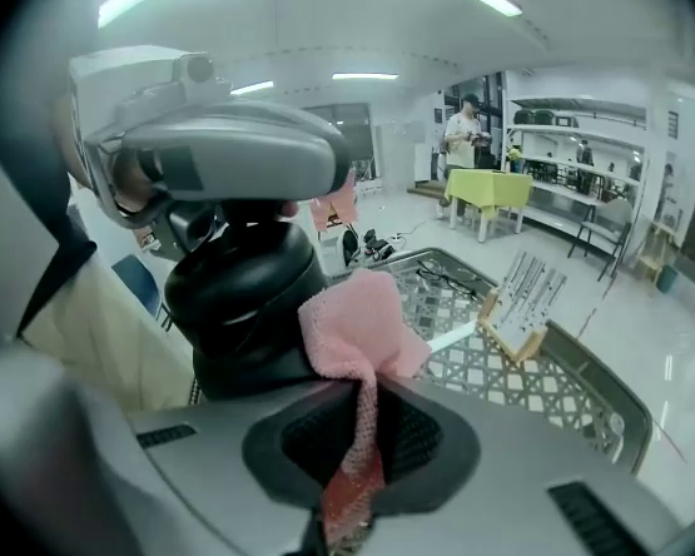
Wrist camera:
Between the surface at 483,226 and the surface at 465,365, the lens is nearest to the surface at 465,365.
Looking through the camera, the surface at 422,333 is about 292 millimeters away.
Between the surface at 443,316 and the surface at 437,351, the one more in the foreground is the surface at 437,351.
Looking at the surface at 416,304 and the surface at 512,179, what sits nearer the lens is the surface at 416,304.
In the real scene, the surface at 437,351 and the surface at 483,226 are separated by 2024 millimeters, point to point.
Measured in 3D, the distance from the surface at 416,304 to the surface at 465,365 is 147 millimeters.
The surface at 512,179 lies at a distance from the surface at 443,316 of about 2187 millimeters.
